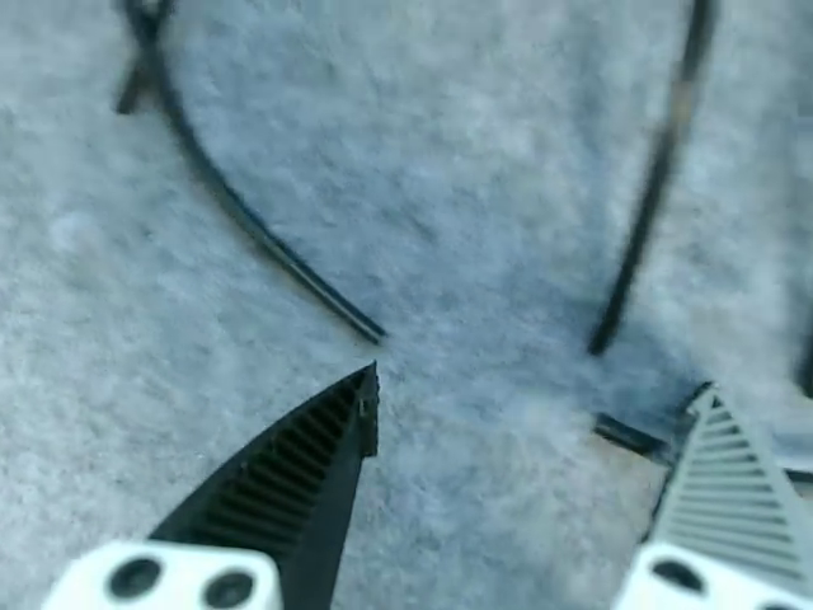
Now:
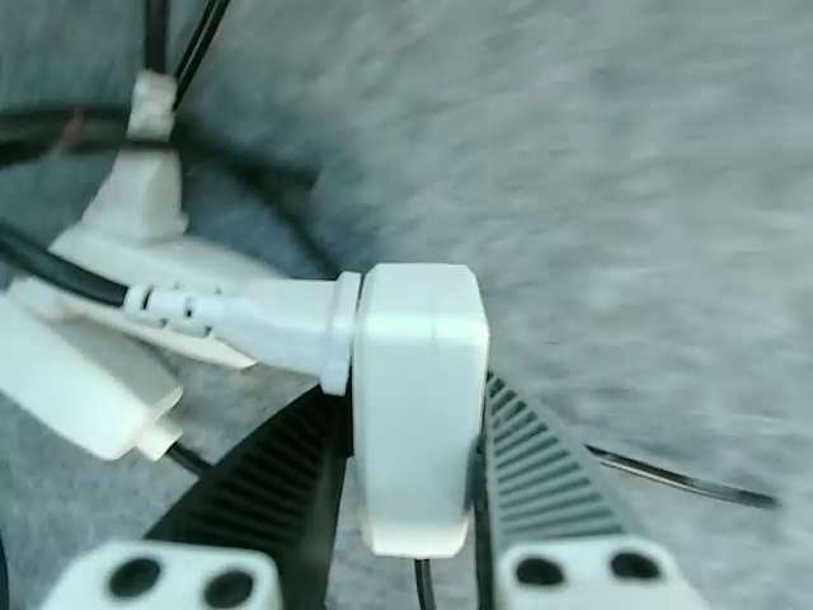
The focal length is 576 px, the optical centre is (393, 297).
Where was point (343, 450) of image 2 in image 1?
on the gripper
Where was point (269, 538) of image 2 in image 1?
on the gripper
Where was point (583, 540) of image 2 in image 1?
on the gripper
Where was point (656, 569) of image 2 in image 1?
on the gripper
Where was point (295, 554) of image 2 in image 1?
on the gripper
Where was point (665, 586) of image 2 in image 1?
on the gripper
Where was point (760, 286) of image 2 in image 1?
out of view
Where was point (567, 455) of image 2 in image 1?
on the gripper
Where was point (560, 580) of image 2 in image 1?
on the gripper
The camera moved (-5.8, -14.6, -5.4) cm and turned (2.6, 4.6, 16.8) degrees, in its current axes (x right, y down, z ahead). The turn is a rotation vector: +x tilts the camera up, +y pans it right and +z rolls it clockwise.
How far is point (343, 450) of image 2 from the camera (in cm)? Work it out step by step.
Match in image 1: it moves with the camera, so can't triangulate
Depth ≈ 11.4 cm
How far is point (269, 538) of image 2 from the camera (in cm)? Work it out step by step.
Match in image 1: it moves with the camera, so can't triangulate
Depth ≈ 8.5 cm
